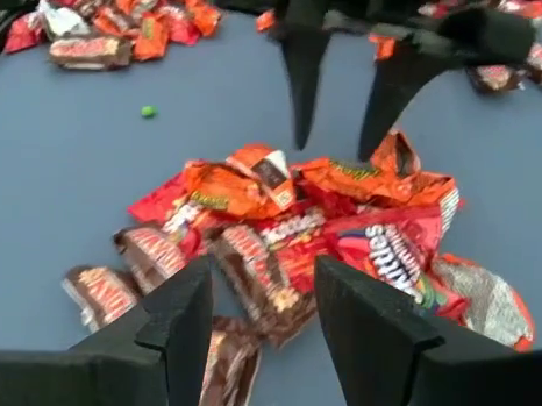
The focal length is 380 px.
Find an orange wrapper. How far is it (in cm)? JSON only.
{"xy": [151, 41], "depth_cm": 43.8}
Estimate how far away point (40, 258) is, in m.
0.277
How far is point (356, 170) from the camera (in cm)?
28.1
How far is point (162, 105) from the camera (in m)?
0.384
